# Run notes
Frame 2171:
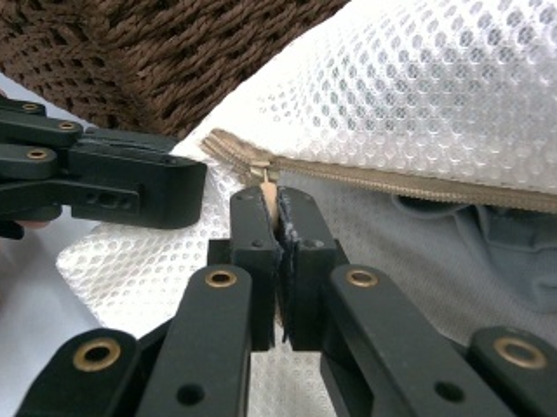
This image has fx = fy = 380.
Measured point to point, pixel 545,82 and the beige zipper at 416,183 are 2.8 centimetres apart.
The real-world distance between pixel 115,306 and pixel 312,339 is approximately 7.2 centimetres.
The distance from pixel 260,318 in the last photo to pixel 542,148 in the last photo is 6.1 centimetres.
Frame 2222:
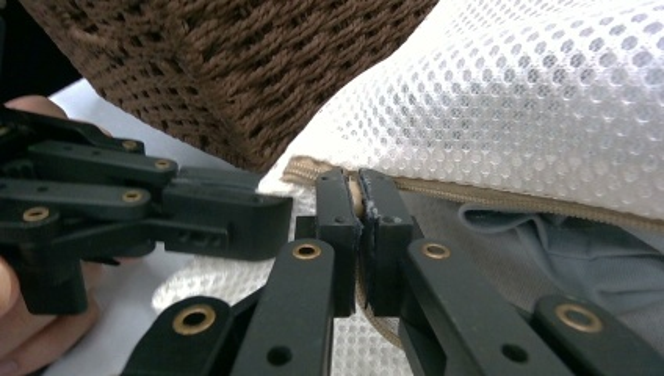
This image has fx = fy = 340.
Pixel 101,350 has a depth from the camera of 15.1 centimetres.
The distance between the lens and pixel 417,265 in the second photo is 6.3 centimetres.
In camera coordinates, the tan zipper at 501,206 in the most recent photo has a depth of 8.5 centimetres.
